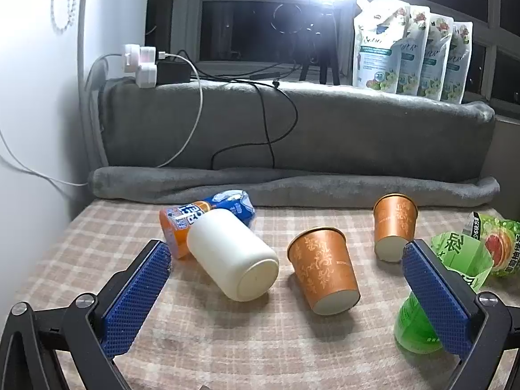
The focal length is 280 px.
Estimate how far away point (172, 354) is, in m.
0.20
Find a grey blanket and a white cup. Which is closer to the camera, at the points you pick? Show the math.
Grey blanket: pixel (273, 188), depth ≈ 46.1 cm
White cup: pixel (234, 256), depth ≈ 25.8 cm
Comparison: 25.8 < 46.1
Closer: white cup
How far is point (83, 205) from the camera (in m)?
0.45
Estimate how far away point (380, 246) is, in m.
0.34
